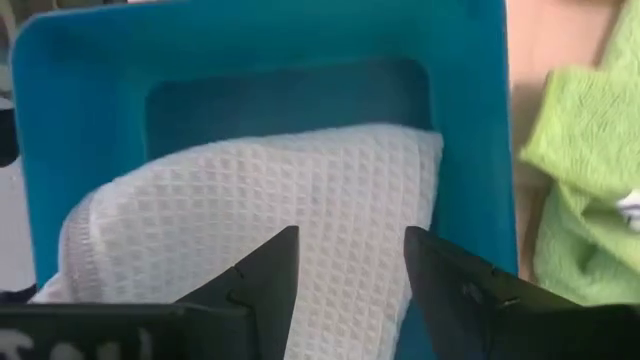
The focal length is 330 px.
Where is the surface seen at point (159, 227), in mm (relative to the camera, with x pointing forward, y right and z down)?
(140, -71, 20)

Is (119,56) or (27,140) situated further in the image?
(119,56)

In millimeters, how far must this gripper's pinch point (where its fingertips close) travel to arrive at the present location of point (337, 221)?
53

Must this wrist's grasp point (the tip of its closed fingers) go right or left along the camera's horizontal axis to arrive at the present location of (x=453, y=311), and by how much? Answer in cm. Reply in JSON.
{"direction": "right", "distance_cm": 2.0}

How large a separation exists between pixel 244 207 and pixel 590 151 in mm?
161

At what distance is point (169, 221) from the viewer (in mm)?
142

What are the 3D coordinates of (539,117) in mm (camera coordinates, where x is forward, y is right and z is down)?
(144, 98, -29)

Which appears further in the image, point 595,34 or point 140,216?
point 595,34

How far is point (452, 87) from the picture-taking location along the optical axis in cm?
15.2

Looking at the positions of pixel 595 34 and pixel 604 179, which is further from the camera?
pixel 595 34

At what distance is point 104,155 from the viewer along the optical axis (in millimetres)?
169

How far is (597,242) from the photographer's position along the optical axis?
13.7 cm

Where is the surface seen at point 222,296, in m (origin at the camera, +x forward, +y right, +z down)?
(0.061, -0.019, 0.021)

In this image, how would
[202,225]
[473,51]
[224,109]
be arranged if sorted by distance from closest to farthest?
[473,51], [202,225], [224,109]

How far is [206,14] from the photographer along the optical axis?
0.126m

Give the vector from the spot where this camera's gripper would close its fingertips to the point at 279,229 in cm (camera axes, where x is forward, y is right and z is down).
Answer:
(4.9, -3.1, 0.4)

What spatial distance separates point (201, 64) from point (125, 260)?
0.344ft

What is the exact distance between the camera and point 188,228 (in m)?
0.145

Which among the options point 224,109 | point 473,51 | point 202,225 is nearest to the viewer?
point 473,51

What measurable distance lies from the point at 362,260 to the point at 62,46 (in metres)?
0.167

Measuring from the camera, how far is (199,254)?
0.488 ft

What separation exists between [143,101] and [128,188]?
0.255 ft

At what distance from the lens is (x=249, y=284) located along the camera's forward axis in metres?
0.066

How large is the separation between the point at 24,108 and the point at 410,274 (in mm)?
161

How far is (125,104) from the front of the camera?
18.4 centimetres

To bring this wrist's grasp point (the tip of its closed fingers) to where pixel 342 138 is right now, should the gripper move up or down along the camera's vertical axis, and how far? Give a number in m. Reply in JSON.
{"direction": "up", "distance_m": 0.040}

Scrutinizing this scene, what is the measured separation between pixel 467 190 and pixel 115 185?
15.4cm
